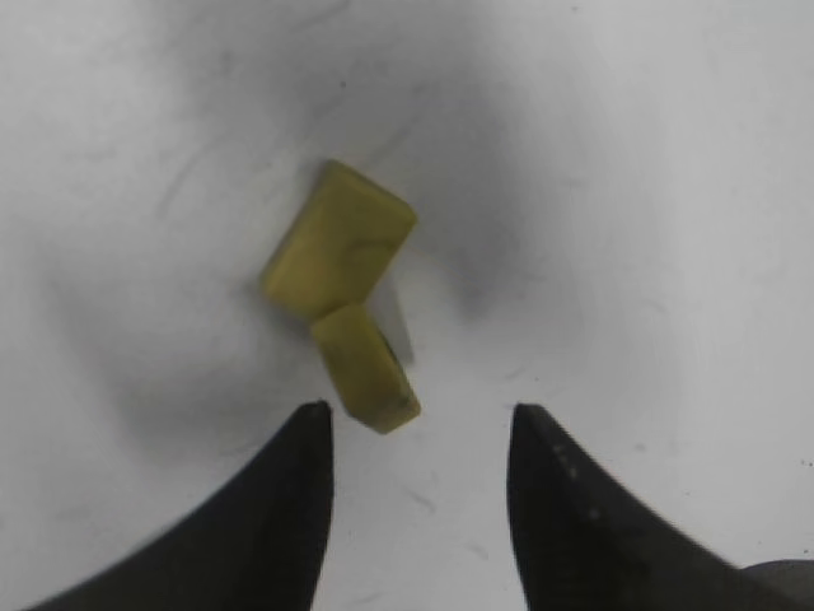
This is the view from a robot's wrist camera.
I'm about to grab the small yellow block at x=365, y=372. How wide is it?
14 mm
